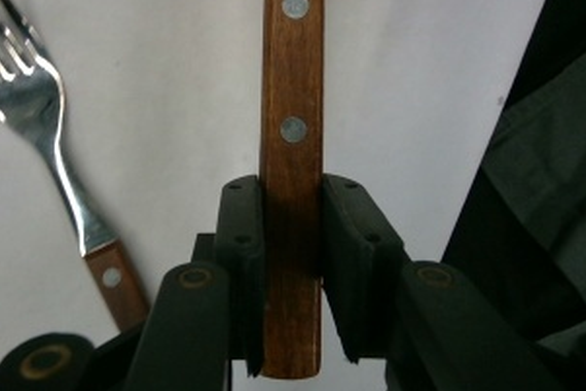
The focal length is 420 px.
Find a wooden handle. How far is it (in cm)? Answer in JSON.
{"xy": [293, 12], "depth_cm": 8.2}
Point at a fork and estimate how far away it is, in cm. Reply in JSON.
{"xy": [4, 51], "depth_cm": 14.5}
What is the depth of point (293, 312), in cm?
8.9
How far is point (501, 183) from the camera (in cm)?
24.4
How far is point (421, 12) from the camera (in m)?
0.167
